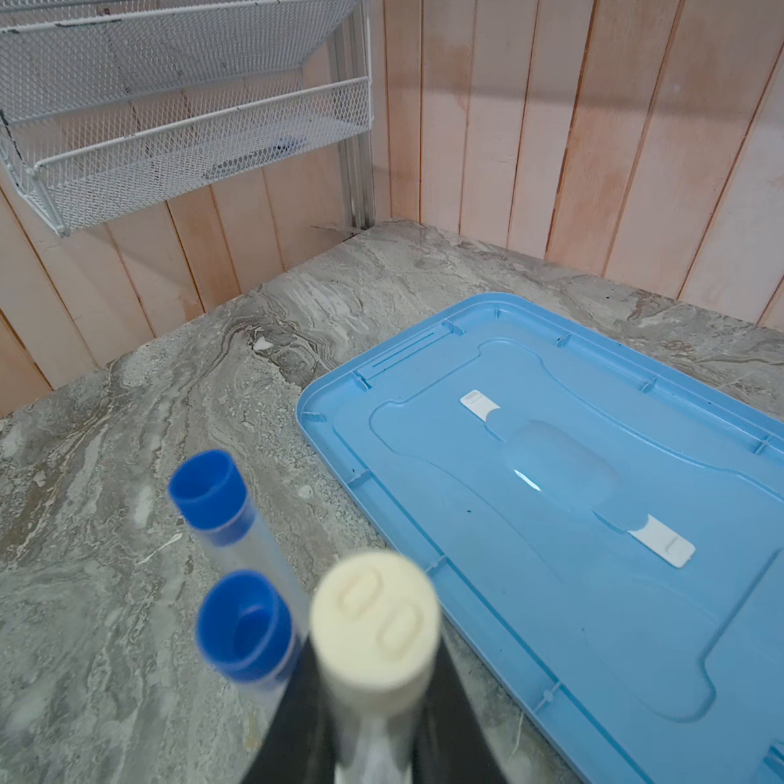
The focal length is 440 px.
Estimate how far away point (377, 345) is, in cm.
38.1
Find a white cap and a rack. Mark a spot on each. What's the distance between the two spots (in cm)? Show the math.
White cap: at (376, 616), depth: about 4.9 cm
Rack: at (132, 99), depth: about 41.0 cm
Difference in the image plane: about 35.3 cm
Depth difference = 41.0 - 4.9 = 36.1 cm
Total distance = sqrt(difference in the image plane^2 + depth difference^2) = sqrt(35.3^2 + 36.1^2) = 50.5 cm
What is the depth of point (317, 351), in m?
0.416
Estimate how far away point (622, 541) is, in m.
0.248
